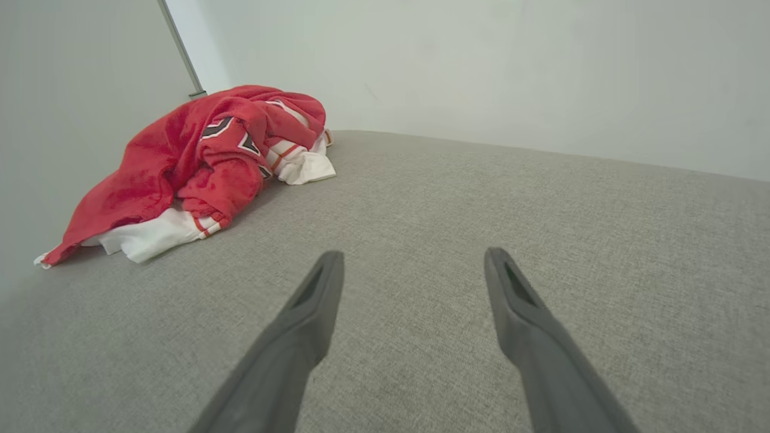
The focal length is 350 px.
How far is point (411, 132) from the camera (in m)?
0.674
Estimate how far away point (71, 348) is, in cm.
22.4
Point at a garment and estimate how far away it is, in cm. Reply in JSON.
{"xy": [184, 160], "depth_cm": 33.2}
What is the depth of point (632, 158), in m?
0.466
